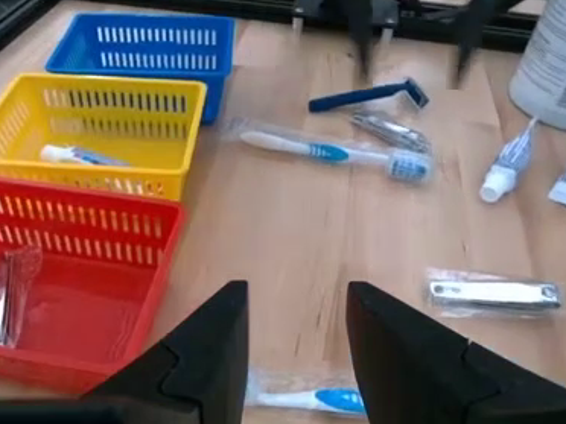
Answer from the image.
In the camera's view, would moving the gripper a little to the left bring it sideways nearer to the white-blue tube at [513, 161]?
no
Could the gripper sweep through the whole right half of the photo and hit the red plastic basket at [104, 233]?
no
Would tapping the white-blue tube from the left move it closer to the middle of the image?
no
